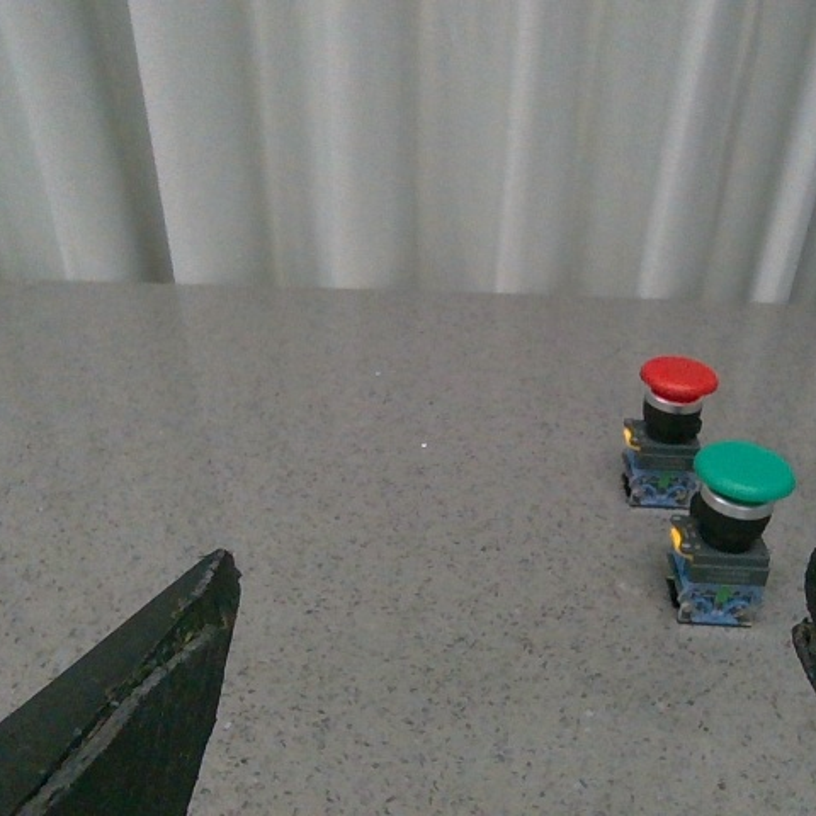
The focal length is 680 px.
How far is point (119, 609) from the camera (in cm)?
29.6
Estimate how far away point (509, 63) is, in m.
0.58
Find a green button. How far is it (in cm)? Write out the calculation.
Position in the image: (743, 471)
Endpoints: (696, 456), (792, 488)
Size in pixels = √((792 - 696)² + (488 - 456)²) = 101 px
True size ≈ 3.7 cm
Distance = focal length · true size / size in pixels = 680 · 3.7 / 101 = 24.9 cm
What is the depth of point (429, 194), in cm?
65.3
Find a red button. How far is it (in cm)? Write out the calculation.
Position in the image: (675, 378)
Endpoints: (641, 379), (716, 379)
Size in pixels = 716 - 641 = 75 px
True size ≈ 3.6 cm
Distance = focal length · true size / size in pixels = 680 · 3.6 / 75 = 32.6 cm
